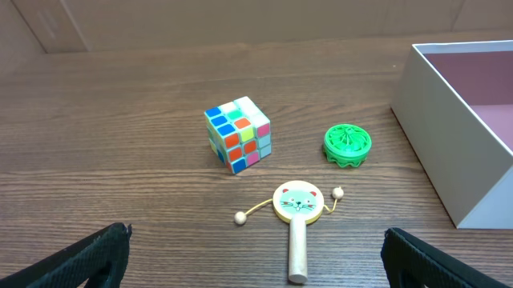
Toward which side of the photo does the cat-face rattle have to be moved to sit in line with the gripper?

left

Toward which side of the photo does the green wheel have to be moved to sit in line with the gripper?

left

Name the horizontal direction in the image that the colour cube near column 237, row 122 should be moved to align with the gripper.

right

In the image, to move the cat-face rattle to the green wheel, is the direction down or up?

up

